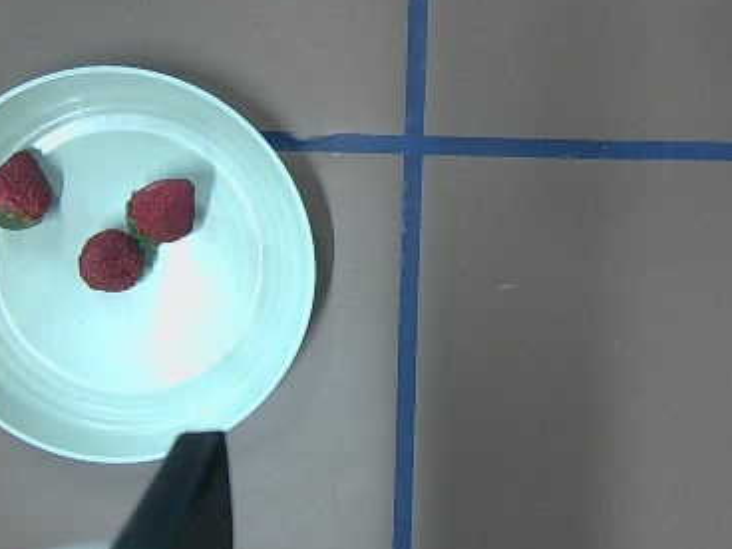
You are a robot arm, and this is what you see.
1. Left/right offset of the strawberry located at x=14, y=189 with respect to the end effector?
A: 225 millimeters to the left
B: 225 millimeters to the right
A
